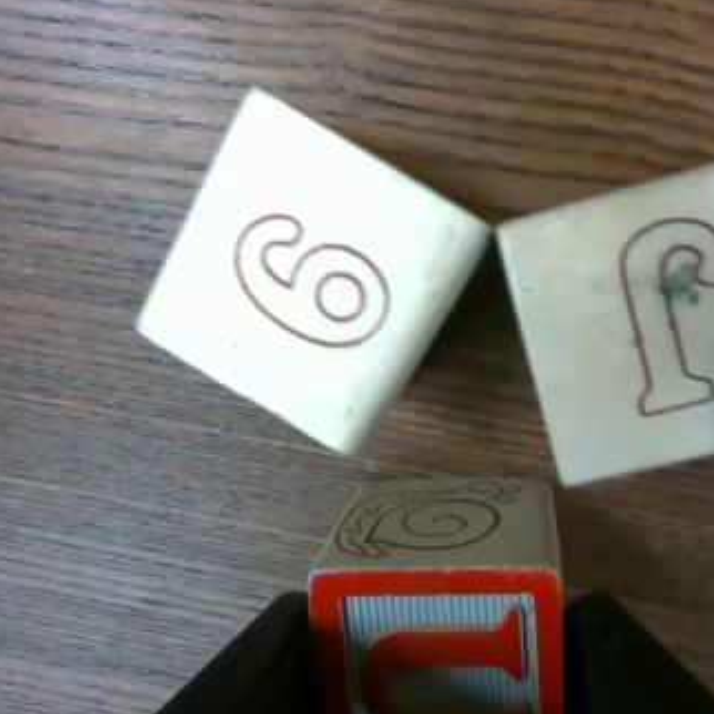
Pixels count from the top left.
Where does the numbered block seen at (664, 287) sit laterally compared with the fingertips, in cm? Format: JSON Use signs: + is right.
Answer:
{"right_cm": 2.3}
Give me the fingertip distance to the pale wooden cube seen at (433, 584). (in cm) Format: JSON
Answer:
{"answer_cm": 1.8}
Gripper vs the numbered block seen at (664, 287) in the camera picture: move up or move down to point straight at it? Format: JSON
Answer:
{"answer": "up"}
